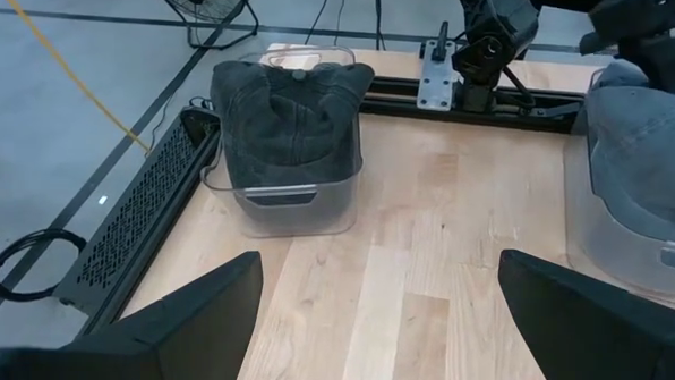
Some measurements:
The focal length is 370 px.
1. how much deeper in the frame is pixel (402,209) than pixel (203,304)
A rough figure will do. Use a full sentence.
The camera's distance to pixel (402,209) is greater than its distance to pixel (203,304) by 39cm.
2. what is distance between pixel (264,151) and the grey hat located at (646,149)
A rough figure will do. Use a full sentence.
The distance separating pixel (264,151) and the grey hat located at (646,149) is roughly 38cm.
3. In terms of distance from the camera, by what margin does pixel (216,251) exceed the grey hat located at (646,149)? A rough figure will do. Use a full sentence.
The extra depth of pixel (216,251) over the grey hat located at (646,149) is 10cm.
4. What depth would a depth sensor at the camera report for pixel (331,184)? A rough figure will do. Tell me briefly.
The scene depth at pixel (331,184) is 37cm.
5. What's the distance to pixel (246,95) from the camera position? A rough figure will do. Tell me briefly.
Pixel (246,95) lies at roughly 40cm from the camera.
6. Camera-to-pixel (427,297) range? A rough figure will do. Tell me briefly.
Along the camera's viewing axis, pixel (427,297) is 39cm out.
